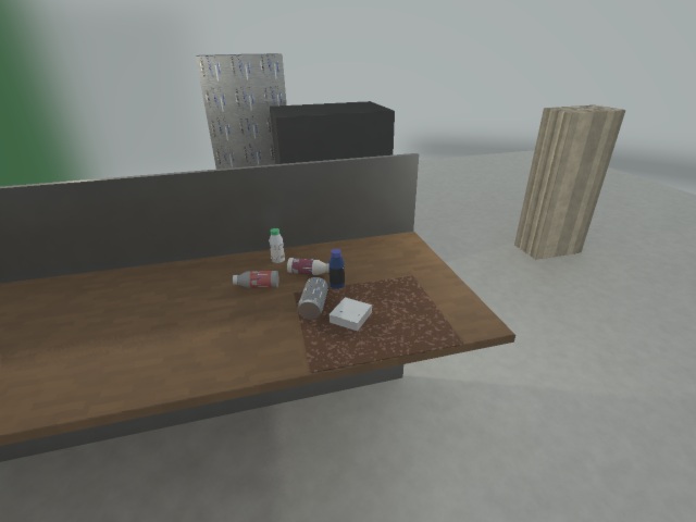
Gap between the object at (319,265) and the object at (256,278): 4.3 centimetres
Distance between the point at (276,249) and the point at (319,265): 17.7 centimetres
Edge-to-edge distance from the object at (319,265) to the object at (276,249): 6.0 centimetres
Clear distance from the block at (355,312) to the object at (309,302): 2.2 centimetres
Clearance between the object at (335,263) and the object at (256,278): 16.0 centimetres
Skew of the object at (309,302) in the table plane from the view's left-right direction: 84 deg
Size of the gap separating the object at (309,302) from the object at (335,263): 4.3 centimetres
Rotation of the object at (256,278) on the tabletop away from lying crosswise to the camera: 1 deg
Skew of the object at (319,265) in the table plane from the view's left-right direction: 11 deg
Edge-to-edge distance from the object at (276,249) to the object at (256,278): 12.2 centimetres
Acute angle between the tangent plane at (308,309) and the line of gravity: 0 deg
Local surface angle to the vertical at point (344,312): 88 deg
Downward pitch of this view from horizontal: 29 deg
